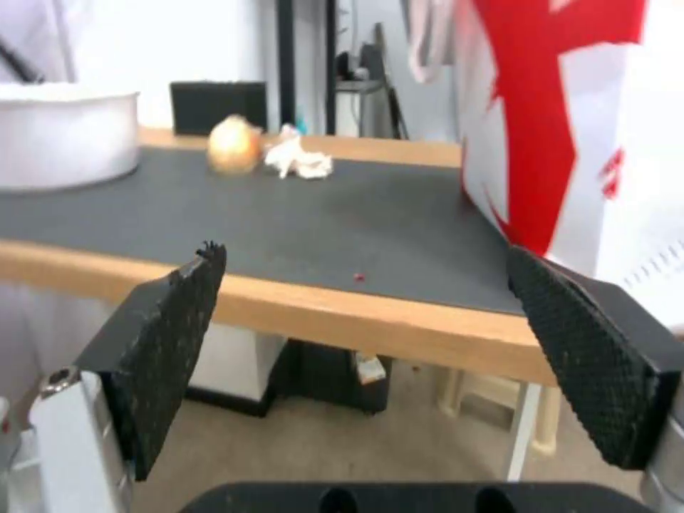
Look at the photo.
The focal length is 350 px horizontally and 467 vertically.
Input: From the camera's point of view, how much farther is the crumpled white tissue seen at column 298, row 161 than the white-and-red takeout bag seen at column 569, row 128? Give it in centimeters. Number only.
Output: 32.1
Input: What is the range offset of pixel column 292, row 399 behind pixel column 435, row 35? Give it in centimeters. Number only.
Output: 95.9
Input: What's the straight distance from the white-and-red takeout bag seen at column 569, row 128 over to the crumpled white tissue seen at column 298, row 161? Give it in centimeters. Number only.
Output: 39.0
